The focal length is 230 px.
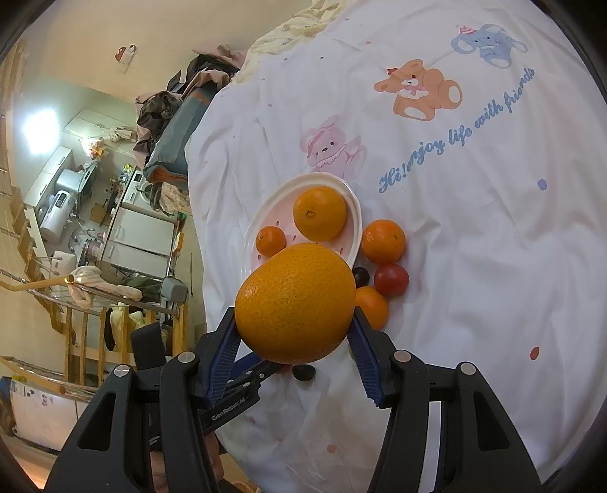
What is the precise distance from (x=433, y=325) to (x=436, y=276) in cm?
4.1

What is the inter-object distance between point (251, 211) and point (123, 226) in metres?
2.446

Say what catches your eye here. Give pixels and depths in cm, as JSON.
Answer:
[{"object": "small dark fruit", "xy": [304, 372], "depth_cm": 22.8}]

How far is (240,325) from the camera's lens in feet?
0.333

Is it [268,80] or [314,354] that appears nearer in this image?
[314,354]

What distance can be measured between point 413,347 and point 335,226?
0.480 ft

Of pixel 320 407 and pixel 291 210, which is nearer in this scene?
pixel 320 407

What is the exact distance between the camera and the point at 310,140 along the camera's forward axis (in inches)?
13.89

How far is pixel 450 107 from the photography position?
0.184m

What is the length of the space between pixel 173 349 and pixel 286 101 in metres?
1.591

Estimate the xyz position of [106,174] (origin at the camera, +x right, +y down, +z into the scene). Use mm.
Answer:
(-2511, -1039, 2238)

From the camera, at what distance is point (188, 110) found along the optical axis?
637mm

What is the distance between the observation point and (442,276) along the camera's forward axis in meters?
0.168

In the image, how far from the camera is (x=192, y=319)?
1.633m

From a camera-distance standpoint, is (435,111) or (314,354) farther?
(435,111)

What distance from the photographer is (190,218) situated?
7.575 feet

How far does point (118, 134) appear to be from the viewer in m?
2.058

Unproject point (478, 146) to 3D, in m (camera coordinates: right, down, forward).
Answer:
(0.182, -0.105, 0.160)
